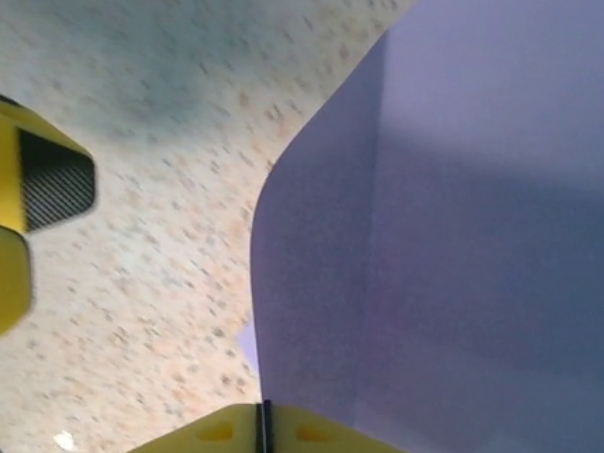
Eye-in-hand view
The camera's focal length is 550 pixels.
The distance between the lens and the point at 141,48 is 209 millimeters.
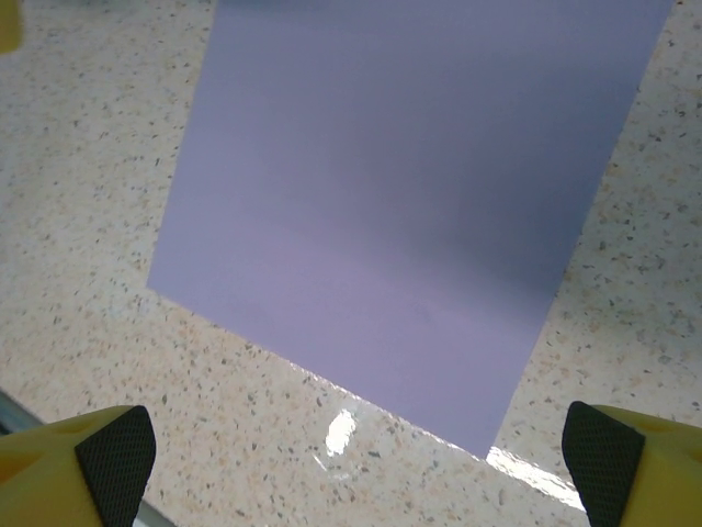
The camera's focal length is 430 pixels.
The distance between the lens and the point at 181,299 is 232 millimeters.
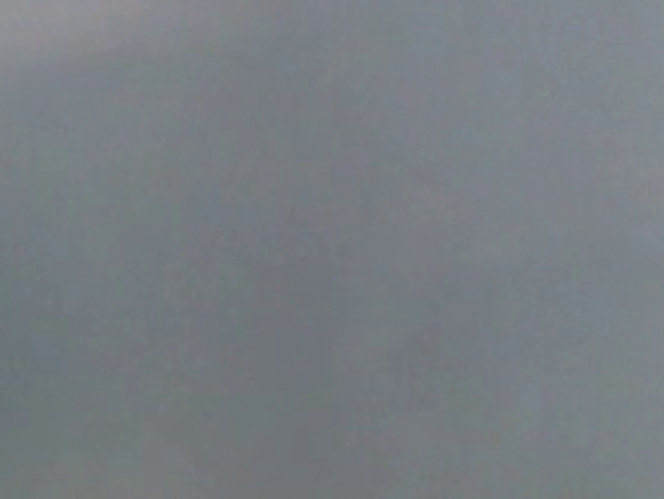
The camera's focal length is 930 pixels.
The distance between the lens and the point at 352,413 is 89 millimeters.
